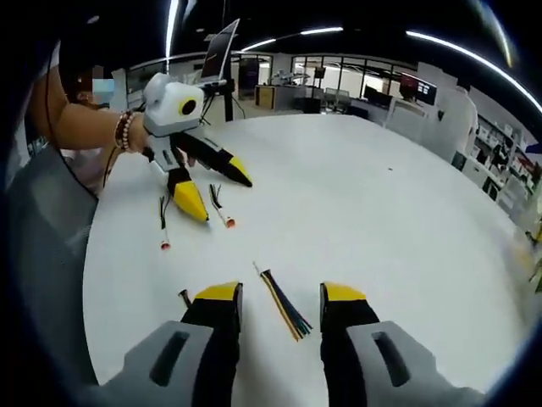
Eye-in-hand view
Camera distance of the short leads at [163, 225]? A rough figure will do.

approximately 190 mm

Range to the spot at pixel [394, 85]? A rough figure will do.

approximately 3388 mm

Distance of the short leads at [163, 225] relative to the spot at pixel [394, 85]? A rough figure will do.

approximately 5851 mm

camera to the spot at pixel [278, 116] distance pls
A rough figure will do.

approximately 668 mm

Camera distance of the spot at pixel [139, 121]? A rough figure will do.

approximately 175 mm

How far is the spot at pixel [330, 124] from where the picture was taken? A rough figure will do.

approximately 632 mm

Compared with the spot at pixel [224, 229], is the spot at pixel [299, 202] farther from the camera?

yes

